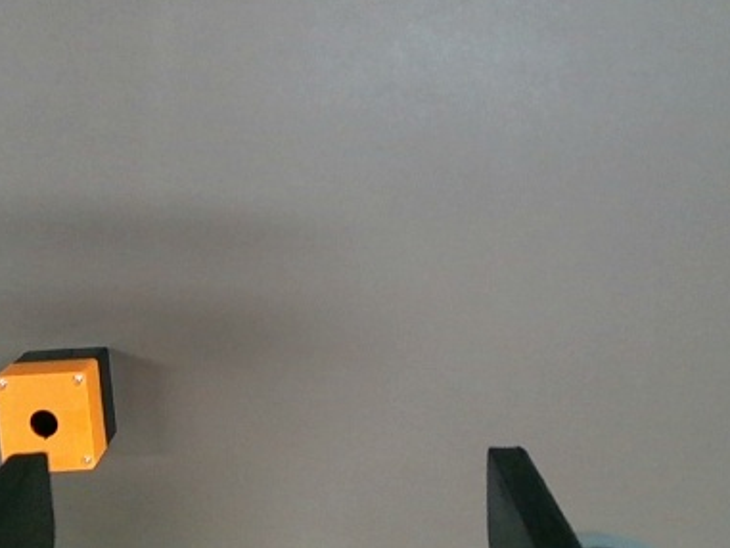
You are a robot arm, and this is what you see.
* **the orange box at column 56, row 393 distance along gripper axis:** 385 millimetres
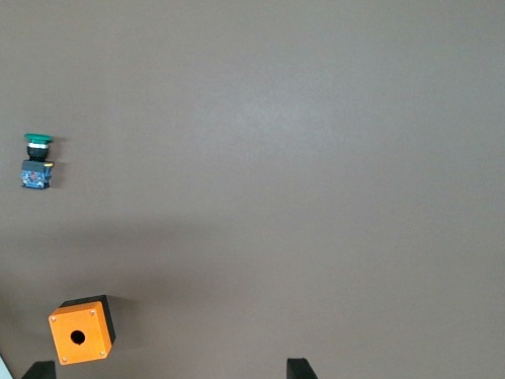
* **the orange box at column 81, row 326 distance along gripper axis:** 392 millimetres
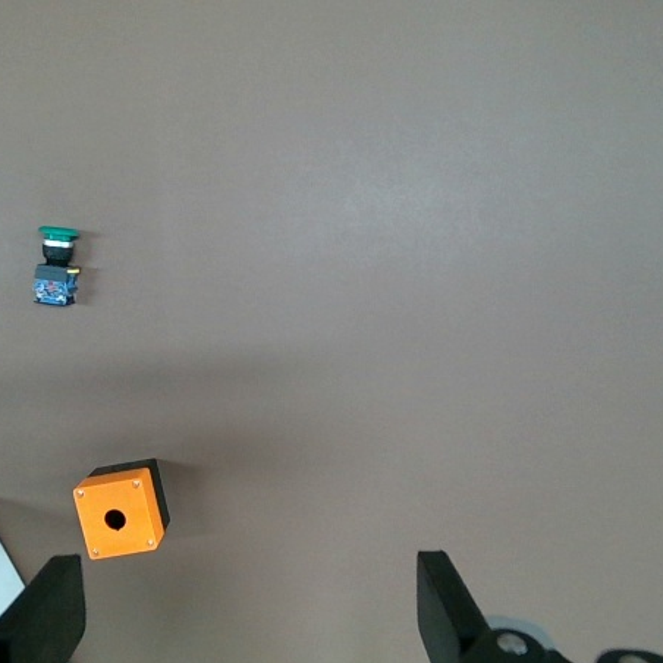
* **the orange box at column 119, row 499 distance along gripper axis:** 395 millimetres
